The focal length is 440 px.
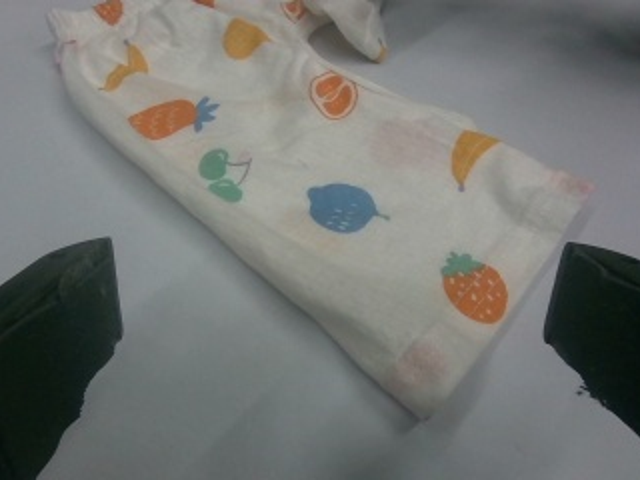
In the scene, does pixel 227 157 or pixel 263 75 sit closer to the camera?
pixel 227 157

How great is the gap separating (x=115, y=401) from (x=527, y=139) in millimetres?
216

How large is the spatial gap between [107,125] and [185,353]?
0.118m

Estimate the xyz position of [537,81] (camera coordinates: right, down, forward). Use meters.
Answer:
(0.125, -0.092, 0.258)

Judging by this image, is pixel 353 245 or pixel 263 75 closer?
pixel 353 245

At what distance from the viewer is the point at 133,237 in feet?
0.540

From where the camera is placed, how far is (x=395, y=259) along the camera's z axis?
0.545ft

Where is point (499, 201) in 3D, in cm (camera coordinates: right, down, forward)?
(7.5, -1.6, 18.8)

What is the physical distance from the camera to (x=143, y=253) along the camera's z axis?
6.31 inches

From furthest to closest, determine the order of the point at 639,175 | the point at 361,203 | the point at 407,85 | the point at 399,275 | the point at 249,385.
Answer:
the point at 407,85 > the point at 639,175 > the point at 361,203 > the point at 399,275 > the point at 249,385

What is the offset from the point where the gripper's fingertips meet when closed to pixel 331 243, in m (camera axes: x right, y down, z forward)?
(0.001, -0.001, 0.057)

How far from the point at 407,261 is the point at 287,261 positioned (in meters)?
0.047

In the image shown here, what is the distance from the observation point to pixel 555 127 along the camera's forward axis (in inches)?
9.14

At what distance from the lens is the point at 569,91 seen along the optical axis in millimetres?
255

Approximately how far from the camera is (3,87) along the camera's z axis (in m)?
0.216

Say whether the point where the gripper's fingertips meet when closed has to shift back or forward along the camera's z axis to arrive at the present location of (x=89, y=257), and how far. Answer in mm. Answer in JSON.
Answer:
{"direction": "back", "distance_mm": 38}

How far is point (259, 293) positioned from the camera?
0.507ft

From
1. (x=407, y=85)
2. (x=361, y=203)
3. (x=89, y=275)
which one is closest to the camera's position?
(x=89, y=275)

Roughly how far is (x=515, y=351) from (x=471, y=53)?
0.644ft

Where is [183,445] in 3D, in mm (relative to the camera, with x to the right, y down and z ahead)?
(-39, 59, 122)

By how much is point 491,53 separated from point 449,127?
0.335 feet

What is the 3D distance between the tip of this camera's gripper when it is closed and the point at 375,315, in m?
0.036

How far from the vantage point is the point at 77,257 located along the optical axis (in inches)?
2.90

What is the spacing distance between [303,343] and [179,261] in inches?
2.21

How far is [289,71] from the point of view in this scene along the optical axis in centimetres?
22.6

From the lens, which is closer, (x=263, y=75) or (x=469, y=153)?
(x=469, y=153)

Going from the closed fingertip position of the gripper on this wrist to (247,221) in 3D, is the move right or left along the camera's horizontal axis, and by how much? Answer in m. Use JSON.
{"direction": "left", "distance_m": 0.031}
